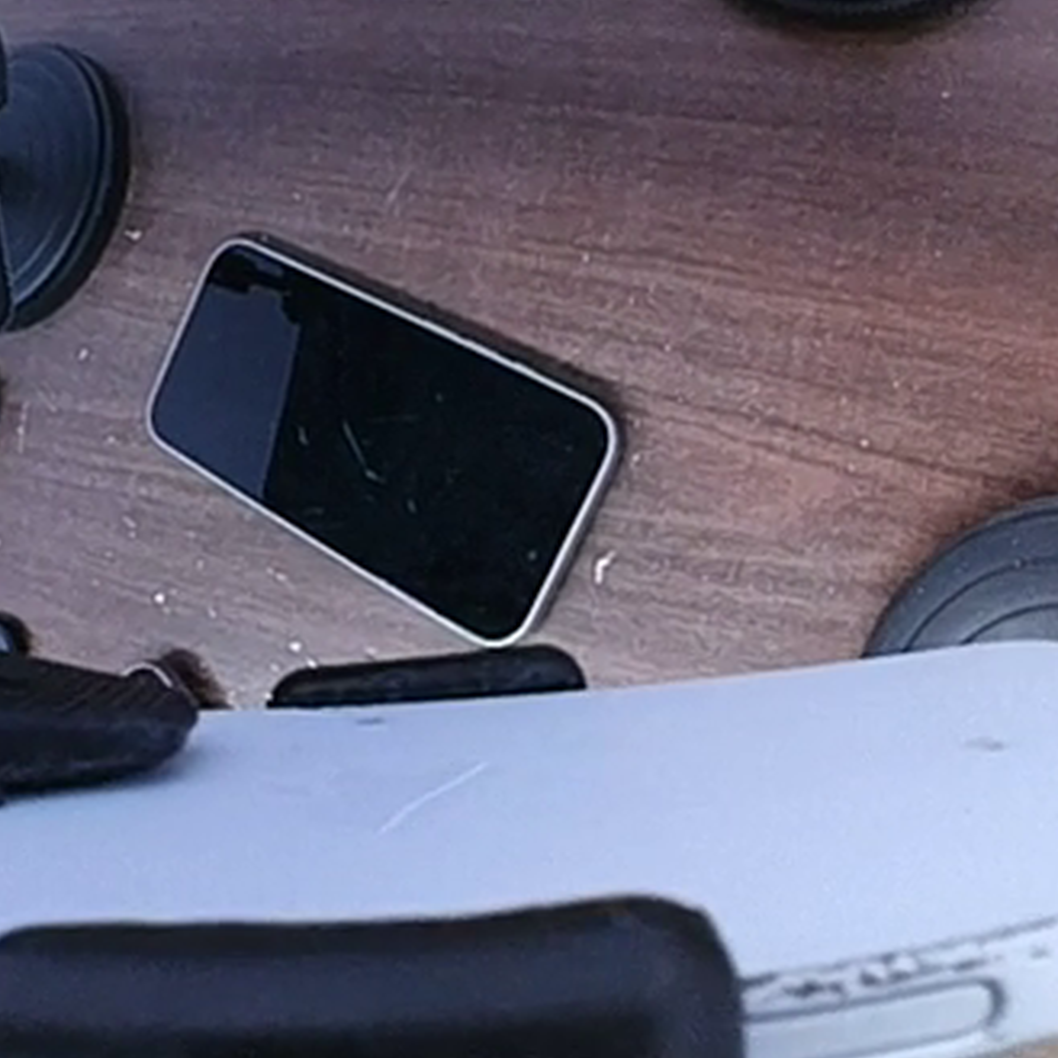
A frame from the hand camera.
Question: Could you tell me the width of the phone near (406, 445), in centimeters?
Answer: roughly 7.2cm

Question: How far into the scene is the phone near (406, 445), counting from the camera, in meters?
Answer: roughly 0.307m

